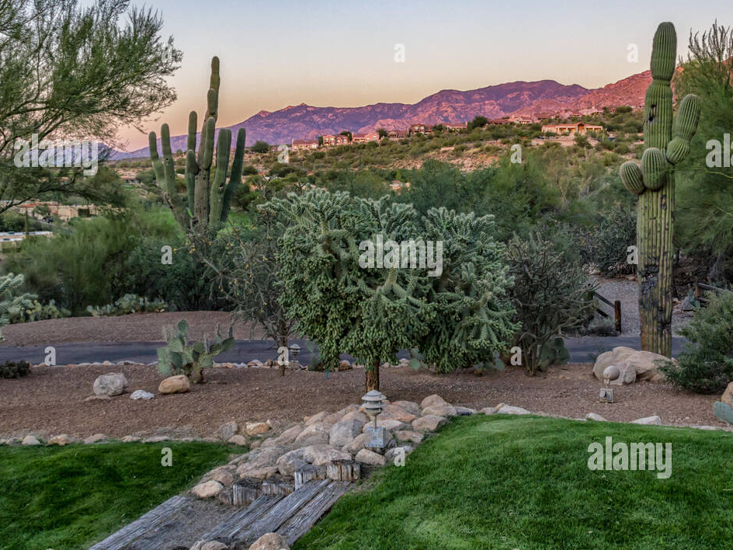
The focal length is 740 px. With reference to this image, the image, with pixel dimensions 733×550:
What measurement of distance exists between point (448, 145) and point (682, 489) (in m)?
48.9

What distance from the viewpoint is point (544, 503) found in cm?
470

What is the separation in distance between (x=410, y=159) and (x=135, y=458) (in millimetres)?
44969

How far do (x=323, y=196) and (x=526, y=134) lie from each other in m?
48.0

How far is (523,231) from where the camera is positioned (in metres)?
18.3

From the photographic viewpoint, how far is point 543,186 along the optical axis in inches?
1106

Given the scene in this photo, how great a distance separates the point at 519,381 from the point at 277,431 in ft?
12.1

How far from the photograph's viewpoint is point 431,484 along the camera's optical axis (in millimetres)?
5383

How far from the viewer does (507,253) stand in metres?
10.3

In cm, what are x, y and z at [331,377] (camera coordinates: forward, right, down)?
(1043, -49, 145)

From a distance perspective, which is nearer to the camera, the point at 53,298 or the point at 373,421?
the point at 373,421

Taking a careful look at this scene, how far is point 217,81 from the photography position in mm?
23517

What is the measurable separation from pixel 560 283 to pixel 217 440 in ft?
17.5

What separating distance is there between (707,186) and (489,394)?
36.0 feet

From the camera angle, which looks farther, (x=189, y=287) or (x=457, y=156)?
(x=457, y=156)

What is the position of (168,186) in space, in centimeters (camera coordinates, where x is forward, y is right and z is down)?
(2340, -618, -277)

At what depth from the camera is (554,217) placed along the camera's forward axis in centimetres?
2605

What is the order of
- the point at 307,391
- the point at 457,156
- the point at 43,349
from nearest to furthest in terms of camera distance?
the point at 307,391, the point at 43,349, the point at 457,156

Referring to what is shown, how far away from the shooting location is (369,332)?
7944 mm

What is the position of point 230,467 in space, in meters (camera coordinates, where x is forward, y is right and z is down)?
(6.54, -1.20, 1.70)

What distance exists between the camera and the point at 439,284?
862cm

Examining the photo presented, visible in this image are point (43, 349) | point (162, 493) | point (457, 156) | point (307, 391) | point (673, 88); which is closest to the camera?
point (162, 493)

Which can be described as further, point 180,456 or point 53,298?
point 53,298
